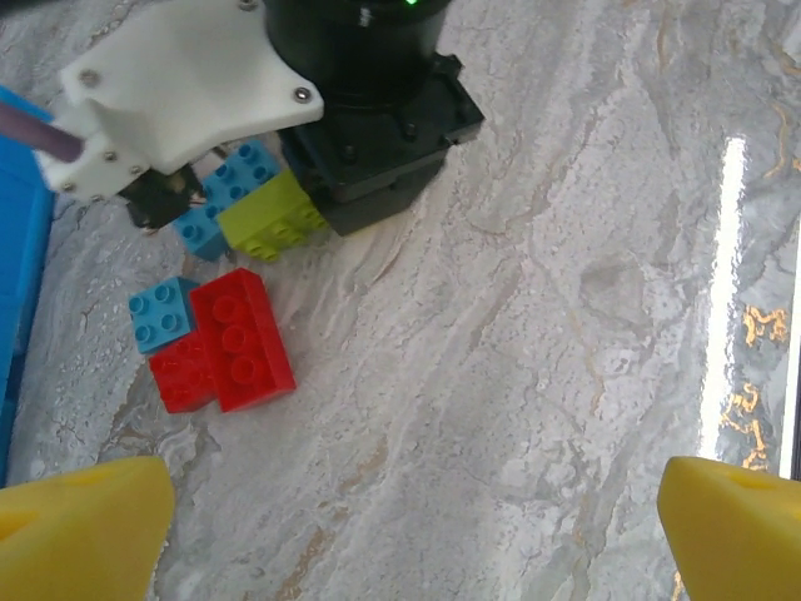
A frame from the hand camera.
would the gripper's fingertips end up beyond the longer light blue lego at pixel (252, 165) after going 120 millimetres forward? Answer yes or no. no
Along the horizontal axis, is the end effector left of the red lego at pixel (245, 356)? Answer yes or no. no
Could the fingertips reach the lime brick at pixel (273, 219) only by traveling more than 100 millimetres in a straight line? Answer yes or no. yes
